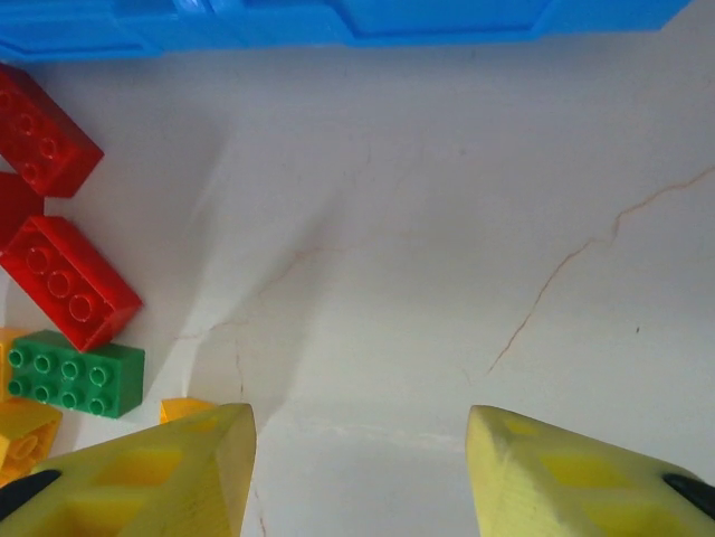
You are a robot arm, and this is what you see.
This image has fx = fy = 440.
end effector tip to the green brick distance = 17.2 cm
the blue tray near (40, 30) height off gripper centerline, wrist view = 7.9 cm up
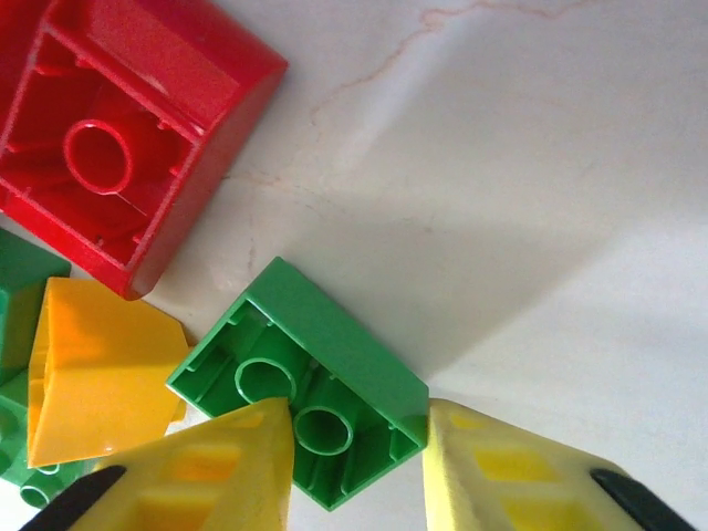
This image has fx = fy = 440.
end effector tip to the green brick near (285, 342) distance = 2.3 cm
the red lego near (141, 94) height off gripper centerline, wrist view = 6.6 cm up
